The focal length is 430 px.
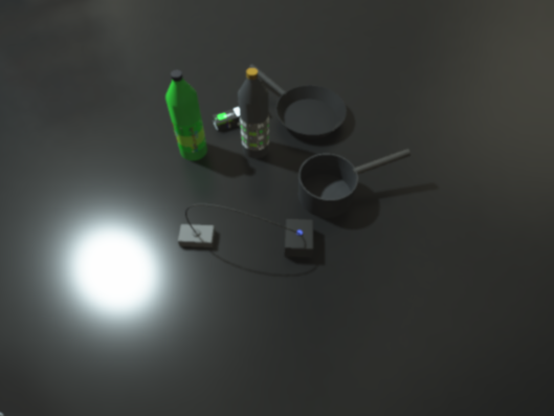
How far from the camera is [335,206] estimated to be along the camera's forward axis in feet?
4.054

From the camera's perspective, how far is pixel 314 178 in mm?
1358

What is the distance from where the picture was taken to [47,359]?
105.2 centimetres

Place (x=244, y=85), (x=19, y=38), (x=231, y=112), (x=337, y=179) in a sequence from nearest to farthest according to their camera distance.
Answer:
(x=244, y=85), (x=337, y=179), (x=231, y=112), (x=19, y=38)

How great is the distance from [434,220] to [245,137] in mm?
618

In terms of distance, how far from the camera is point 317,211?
126.0cm

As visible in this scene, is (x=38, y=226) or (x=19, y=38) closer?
(x=38, y=226)

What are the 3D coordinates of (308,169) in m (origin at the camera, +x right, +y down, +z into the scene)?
(0.096, -0.118, 1.321)

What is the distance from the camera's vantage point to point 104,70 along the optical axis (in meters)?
1.643

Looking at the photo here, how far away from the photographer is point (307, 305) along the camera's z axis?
1.132m

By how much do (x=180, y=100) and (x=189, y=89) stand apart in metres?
0.038

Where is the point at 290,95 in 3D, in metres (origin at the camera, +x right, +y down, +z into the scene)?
(0.048, -0.397, 1.532)

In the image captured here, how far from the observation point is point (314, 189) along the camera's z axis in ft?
4.381

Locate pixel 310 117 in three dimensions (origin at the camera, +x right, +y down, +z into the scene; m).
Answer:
(0.117, -0.313, 1.505)

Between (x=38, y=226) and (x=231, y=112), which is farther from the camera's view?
(x=231, y=112)

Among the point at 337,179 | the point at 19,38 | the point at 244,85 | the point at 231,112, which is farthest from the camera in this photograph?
the point at 19,38

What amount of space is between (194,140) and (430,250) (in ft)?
2.520

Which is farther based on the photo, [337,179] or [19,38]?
[19,38]

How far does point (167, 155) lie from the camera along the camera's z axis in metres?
1.412

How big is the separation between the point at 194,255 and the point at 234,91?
0.673 meters

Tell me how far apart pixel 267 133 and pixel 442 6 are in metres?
1.132

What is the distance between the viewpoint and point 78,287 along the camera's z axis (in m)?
1.156

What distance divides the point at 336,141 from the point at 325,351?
2.274 feet
